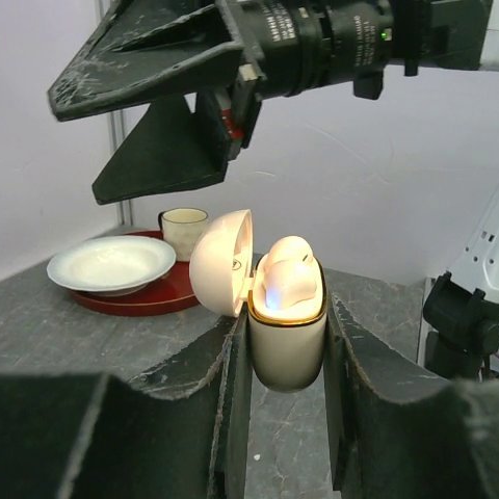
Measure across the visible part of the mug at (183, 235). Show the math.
Physical span ≈ 11.0 cm
Edges: (183, 208), (183, 261)
Span in pixels = 261 − 208 = 53 px
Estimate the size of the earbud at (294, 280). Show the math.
Physical span ≈ 1.4 cm
Edges: (266, 290), (313, 274)
Span in pixels = √((313 − 266)² + (290 − 274)²) = 50 px
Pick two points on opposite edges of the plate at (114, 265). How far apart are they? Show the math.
Physical span ≈ 20.2 cm
Edges: (48, 266), (172, 266)
Span in pixels = 172 − 48 = 124 px
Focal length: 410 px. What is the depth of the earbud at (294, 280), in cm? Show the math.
Distance from the camera = focal length × physical span / span in pixels = 410 × 1.4 / 50 = 11.5 cm
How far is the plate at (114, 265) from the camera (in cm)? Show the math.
Distance from the camera = focal length × physical span / span in pixels = 410 × 20.2 / 124 = 66.8 cm
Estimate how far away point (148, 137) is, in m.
0.263
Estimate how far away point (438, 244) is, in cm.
79.8
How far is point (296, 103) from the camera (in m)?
0.784
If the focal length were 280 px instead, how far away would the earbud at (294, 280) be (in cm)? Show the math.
Distance from the camera = focal length × physical span / span in pixels = 280 × 1.4 / 50 = 7.8 cm
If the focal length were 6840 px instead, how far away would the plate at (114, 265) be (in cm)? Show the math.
Distance from the camera = focal length × physical span / span in pixels = 6840 × 20.2 / 124 = 1114.3 cm
